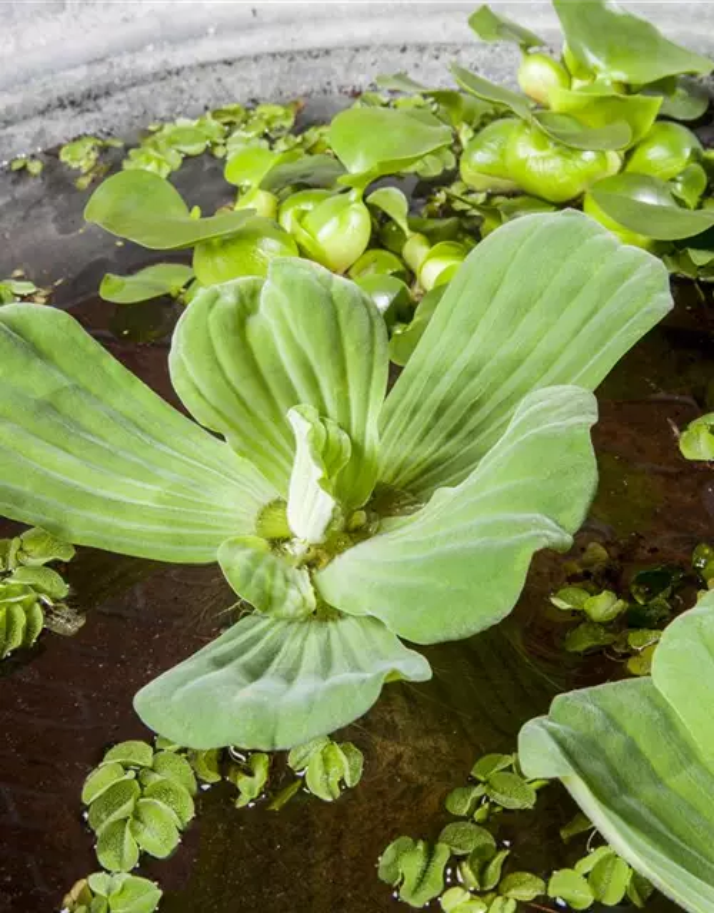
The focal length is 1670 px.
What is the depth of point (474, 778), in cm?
43.2
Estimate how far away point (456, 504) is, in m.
0.40
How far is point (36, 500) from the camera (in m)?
0.44
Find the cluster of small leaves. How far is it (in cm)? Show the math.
Location: (490, 858)
Edges: (390, 843), (650, 886)
Size in the image = sqrt((650 - 390)^2 + (886 - 843)^2) = 264 px
Physical size ≈ 6.5 cm
Depth = focal length * physical size / size in the image = 1670 * 6.5 / 264 = 41.1 cm
